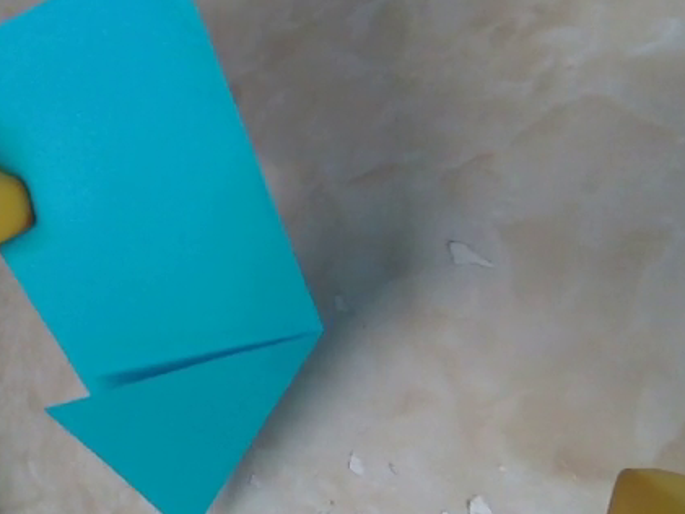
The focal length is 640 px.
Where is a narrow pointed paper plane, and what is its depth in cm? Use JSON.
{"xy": [121, 199], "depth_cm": 17.2}
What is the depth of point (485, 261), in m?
0.185
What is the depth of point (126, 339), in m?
0.194
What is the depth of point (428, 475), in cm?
19.0
